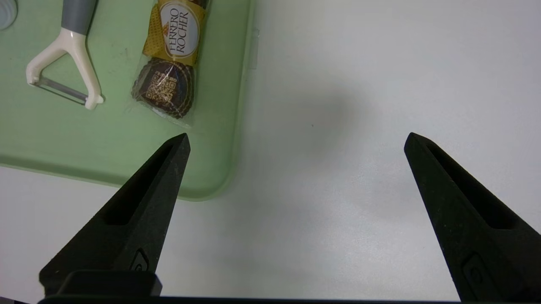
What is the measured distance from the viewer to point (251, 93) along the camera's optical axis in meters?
0.22

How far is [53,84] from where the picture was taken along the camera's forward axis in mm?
243

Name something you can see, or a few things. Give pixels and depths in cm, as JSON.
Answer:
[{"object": "pack", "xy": [171, 63], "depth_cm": 19.1}]

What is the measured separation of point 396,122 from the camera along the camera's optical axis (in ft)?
0.68

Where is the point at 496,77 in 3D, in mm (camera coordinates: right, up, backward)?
(161, 55, -195)

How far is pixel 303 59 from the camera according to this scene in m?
0.21

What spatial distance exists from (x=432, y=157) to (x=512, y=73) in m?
0.16

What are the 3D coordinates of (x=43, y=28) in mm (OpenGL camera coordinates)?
(-201, 111, -239)

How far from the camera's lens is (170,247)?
0.24 meters

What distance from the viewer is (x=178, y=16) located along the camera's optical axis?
0.610 feet

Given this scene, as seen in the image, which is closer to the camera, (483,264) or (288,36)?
(483,264)

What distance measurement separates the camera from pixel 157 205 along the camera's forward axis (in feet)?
0.27

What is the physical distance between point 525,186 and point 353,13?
0.18m

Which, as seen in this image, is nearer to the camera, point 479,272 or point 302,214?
point 479,272

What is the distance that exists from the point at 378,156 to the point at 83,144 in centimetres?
25.5

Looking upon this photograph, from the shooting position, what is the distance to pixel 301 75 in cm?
21.4

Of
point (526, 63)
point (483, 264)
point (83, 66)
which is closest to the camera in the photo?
point (483, 264)

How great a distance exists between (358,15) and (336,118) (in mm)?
79
